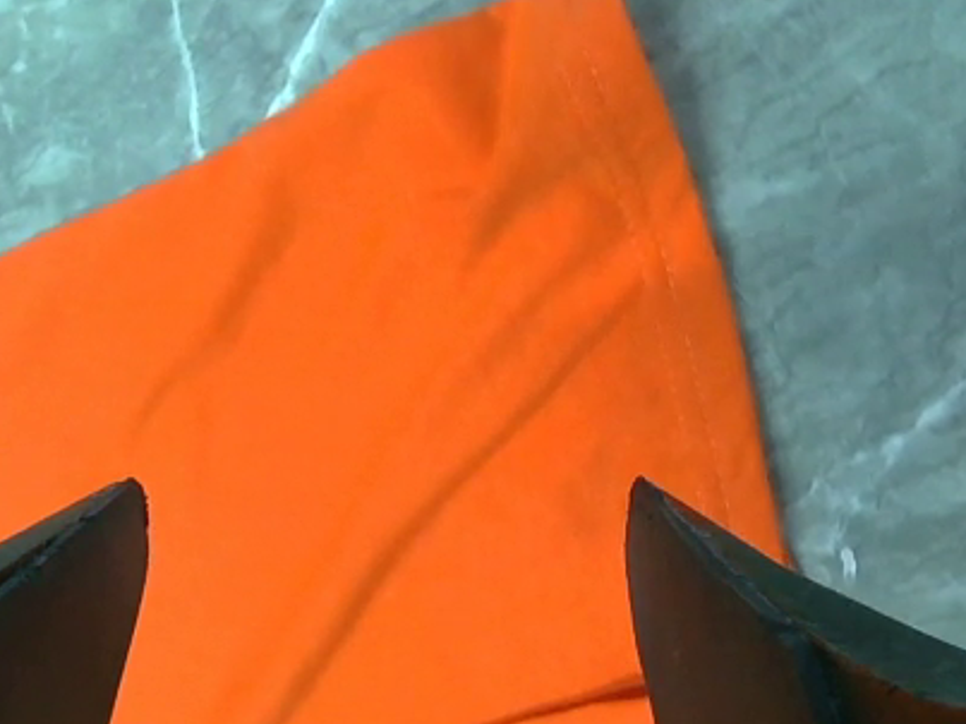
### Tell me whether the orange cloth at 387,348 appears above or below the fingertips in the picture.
Above.

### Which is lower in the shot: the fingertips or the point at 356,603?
The point at 356,603.

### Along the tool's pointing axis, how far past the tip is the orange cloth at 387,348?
9.3 cm.

